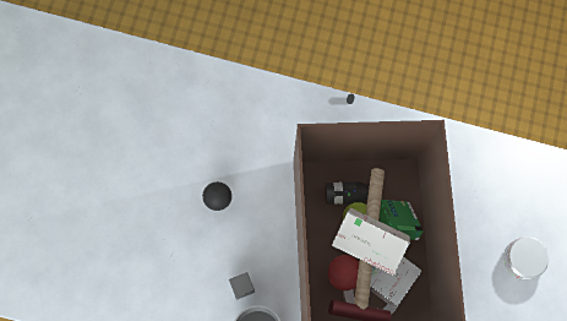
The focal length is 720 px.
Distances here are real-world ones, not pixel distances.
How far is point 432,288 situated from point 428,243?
0.090 m

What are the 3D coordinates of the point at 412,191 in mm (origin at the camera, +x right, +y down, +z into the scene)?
(261, 63, 1437)

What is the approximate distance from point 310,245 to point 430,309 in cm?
26.6

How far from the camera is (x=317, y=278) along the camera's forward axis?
4.535 feet

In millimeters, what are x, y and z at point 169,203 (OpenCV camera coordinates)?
(-221, 86, 1423)

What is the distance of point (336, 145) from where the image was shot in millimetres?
1350

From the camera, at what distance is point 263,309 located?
1.309 meters

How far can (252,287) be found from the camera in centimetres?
134.1

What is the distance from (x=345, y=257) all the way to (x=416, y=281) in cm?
17.1

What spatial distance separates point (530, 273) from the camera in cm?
136.0

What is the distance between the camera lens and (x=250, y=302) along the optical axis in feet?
4.495

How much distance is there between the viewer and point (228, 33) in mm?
2202

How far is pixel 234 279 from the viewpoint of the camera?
4.411 ft
